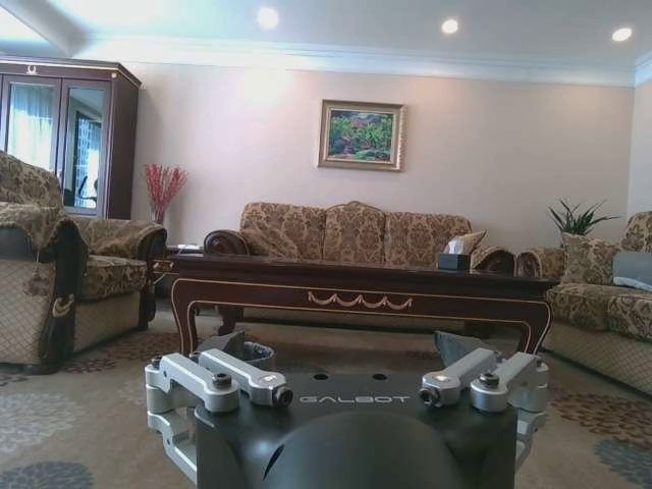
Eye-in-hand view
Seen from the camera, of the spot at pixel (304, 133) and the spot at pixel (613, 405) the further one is the spot at pixel (304, 133).
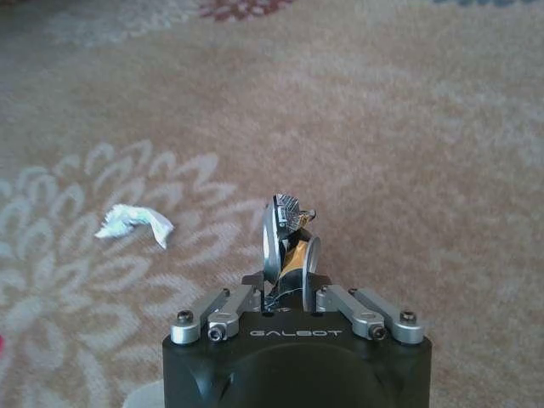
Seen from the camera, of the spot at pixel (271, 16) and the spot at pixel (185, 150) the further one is the spot at pixel (271, 16).
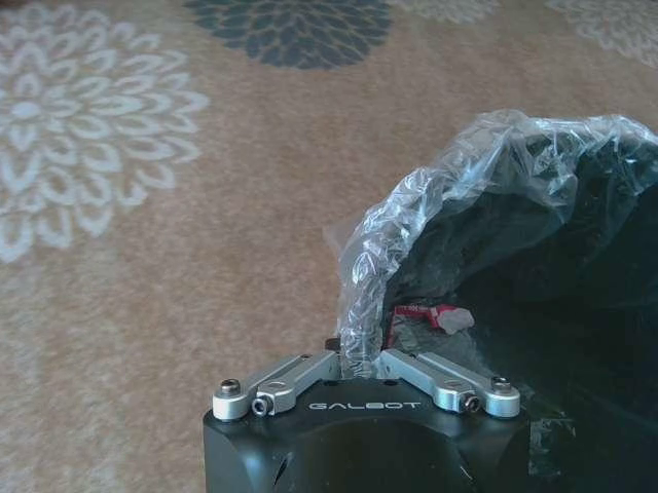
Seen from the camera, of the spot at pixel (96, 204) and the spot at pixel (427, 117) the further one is the spot at pixel (427, 117).
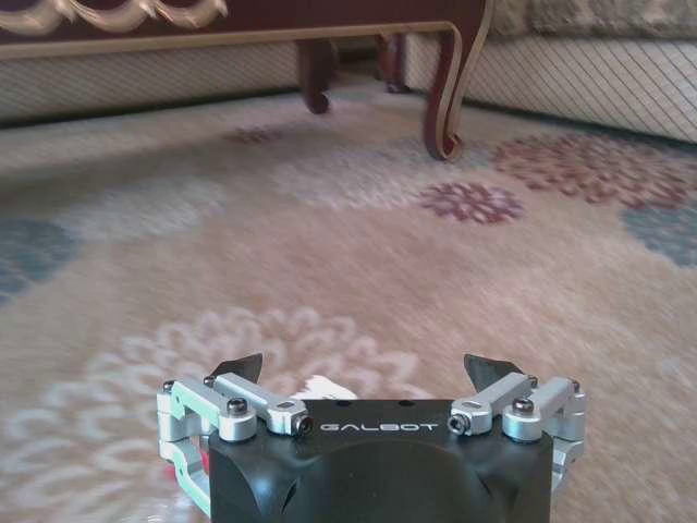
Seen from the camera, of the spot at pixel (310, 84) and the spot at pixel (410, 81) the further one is the spot at pixel (410, 81).
